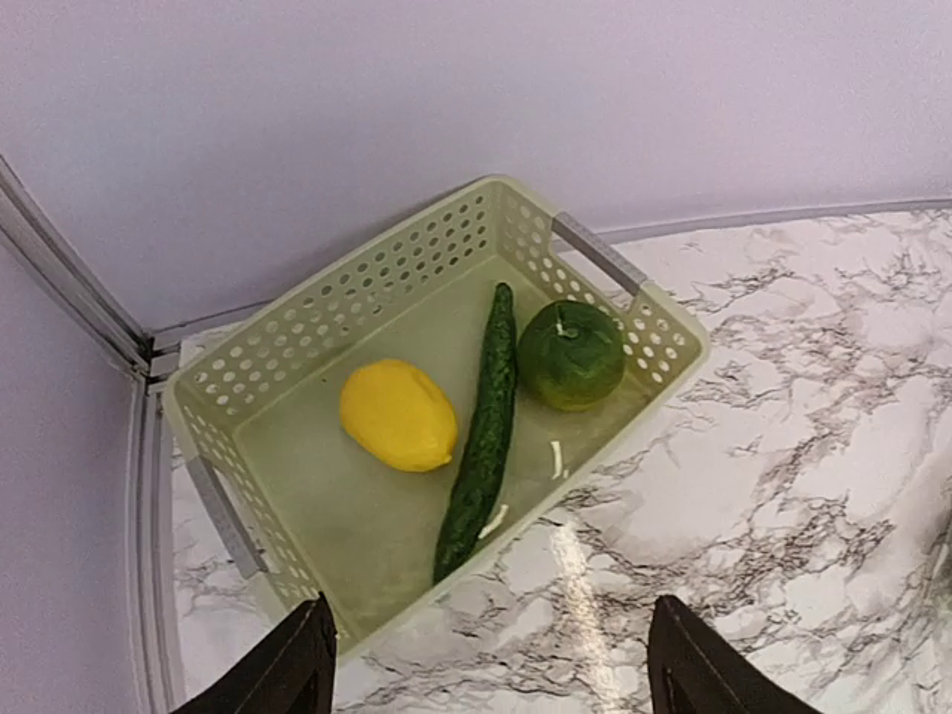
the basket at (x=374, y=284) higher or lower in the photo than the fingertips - Higher
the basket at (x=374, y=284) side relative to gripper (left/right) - Left
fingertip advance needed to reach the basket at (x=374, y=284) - 11 inches
